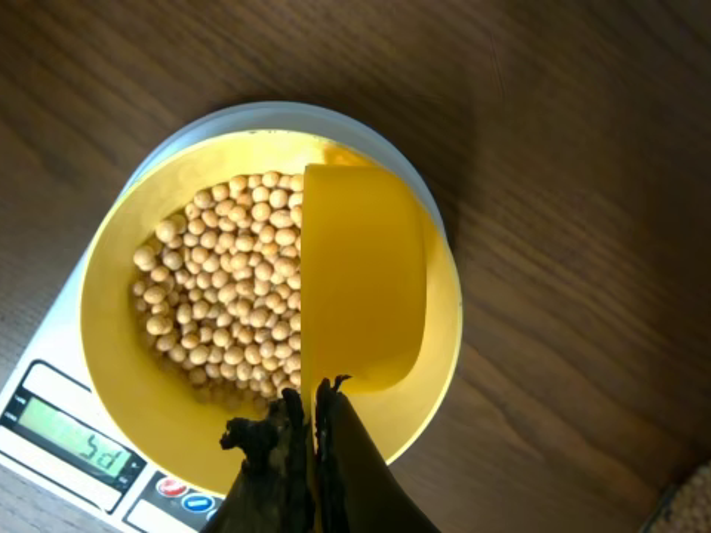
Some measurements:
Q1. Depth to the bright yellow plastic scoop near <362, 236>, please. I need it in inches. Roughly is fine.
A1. about 5 in

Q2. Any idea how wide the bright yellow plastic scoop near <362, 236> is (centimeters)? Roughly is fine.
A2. about 3 cm

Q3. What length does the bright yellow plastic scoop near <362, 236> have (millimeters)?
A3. about 56 mm

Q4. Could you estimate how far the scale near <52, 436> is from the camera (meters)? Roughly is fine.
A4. about 0.22 m

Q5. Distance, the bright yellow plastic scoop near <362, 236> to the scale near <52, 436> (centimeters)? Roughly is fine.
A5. about 19 cm

